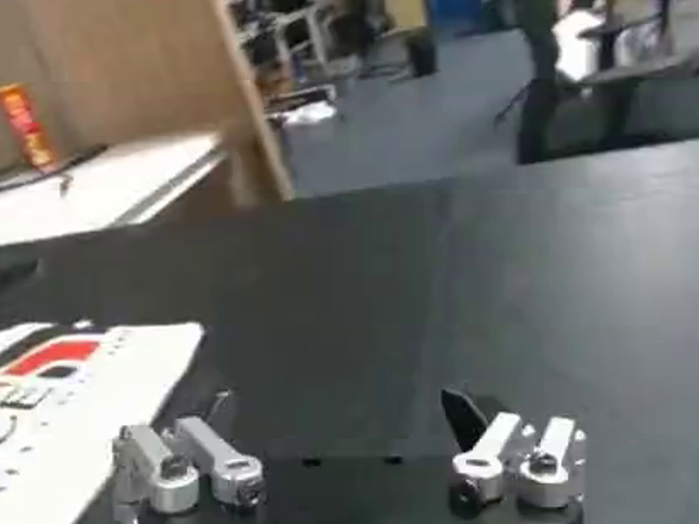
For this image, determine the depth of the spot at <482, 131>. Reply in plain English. The spot at <482, 131> sits 3447 millimetres from the camera.
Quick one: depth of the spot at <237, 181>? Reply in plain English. From the viewpoint of this photo, the spot at <237, 181> is 1298 millimetres away.
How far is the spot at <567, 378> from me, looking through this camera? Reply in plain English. Measured from the camera, the spot at <567, 378> is 289 millimetres away.
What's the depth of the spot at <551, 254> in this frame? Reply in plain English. The camera sees the spot at <551, 254> at a depth of 398 millimetres.
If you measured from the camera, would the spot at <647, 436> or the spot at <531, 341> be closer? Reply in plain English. In the comparison between the spot at <647, 436> and the spot at <531, 341>, the closer to the camera is the spot at <647, 436>.
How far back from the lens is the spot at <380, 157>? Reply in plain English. Relative to the camera, the spot at <380, 157> sits at a depth of 3531 millimetres.
